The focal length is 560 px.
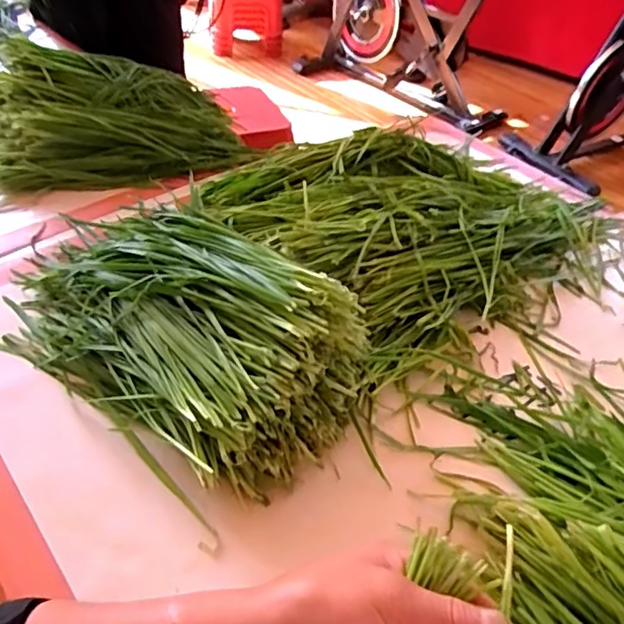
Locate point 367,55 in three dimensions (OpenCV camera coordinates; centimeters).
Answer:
(25.3, -119.6, 266.4)

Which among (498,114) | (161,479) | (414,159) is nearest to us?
(161,479)

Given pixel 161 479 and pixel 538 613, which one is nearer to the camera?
pixel 538 613

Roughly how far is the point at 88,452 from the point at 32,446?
0.044 metres

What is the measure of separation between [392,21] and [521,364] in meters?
2.493

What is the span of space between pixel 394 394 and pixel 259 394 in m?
0.147

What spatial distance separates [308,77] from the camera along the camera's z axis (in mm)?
2722

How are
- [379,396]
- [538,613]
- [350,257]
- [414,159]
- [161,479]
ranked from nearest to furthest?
[538,613]
[161,479]
[379,396]
[350,257]
[414,159]

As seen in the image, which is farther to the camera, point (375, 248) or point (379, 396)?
point (375, 248)

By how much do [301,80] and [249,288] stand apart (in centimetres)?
249.5

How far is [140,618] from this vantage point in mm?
277

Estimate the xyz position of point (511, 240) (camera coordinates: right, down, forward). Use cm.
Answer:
(21.7, -7.7, 62.4)

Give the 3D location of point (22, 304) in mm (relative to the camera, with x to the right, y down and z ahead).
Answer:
(-278, -8, 521)

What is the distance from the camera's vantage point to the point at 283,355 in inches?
15.49

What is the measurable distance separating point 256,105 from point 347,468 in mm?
1318

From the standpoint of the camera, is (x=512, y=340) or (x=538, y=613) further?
(x=512, y=340)

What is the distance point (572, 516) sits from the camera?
38.7 cm

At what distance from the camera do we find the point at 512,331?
56.7cm

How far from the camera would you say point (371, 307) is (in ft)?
1.698

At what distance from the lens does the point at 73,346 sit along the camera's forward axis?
0.467 meters

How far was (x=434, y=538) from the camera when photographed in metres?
0.286

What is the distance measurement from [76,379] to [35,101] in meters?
0.390

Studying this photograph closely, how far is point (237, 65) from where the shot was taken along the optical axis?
2669mm
